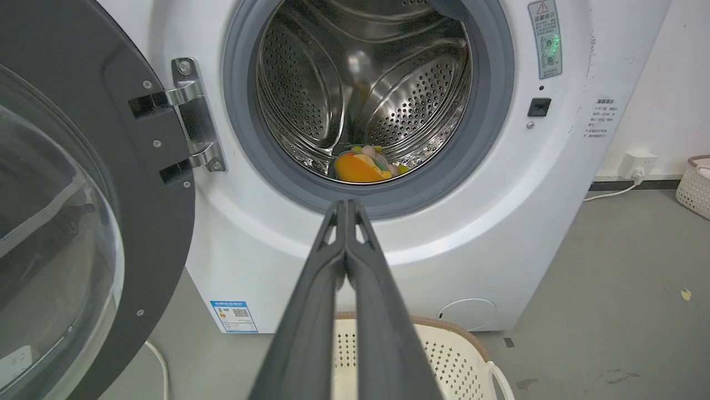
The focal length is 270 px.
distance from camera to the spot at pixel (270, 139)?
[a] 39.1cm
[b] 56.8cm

[a] 39.1cm

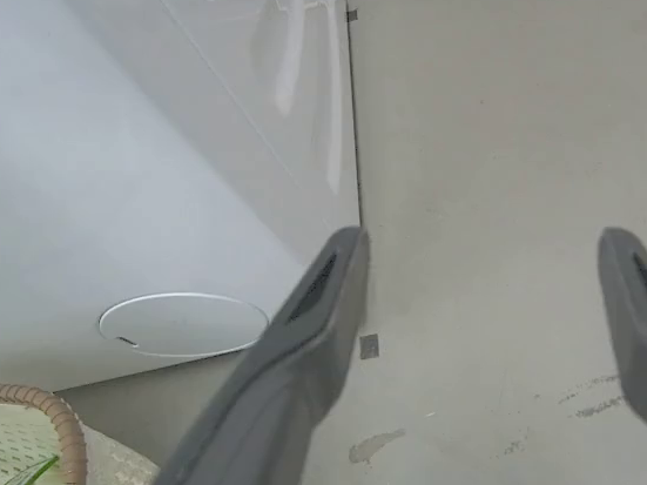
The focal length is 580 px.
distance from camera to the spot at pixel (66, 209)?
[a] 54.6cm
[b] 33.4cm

[b] 33.4cm

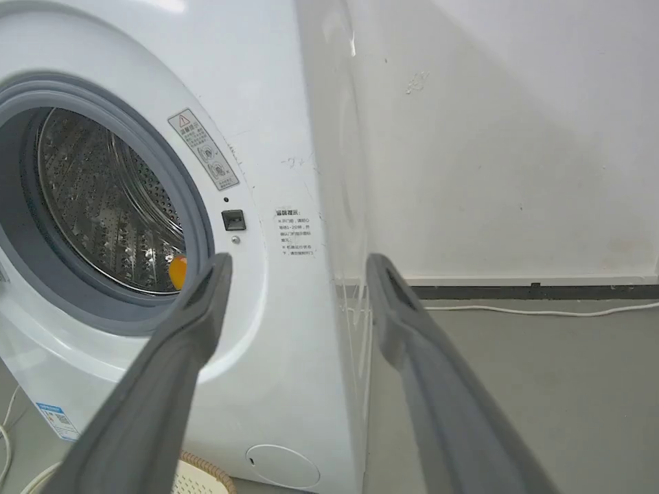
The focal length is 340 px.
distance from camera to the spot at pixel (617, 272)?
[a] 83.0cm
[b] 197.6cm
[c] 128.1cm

[a] 83.0cm

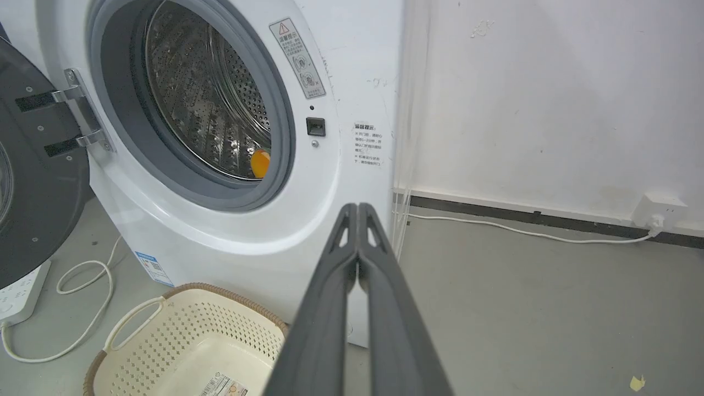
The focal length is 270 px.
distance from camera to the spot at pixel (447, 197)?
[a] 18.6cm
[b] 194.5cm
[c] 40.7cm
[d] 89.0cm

[d] 89.0cm

